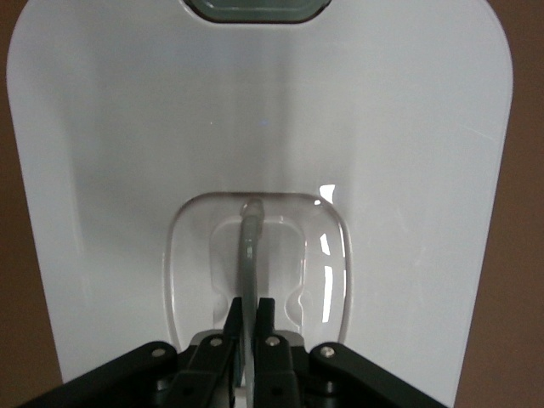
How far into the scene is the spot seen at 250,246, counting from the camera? Roughly 171 mm.
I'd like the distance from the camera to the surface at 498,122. Roughly 204 mm.
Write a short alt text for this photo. Black gripper over a clear plastic piece on a white surface
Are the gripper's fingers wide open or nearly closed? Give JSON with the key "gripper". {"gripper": "nearly closed"}
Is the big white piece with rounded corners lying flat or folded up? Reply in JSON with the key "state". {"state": "flat"}
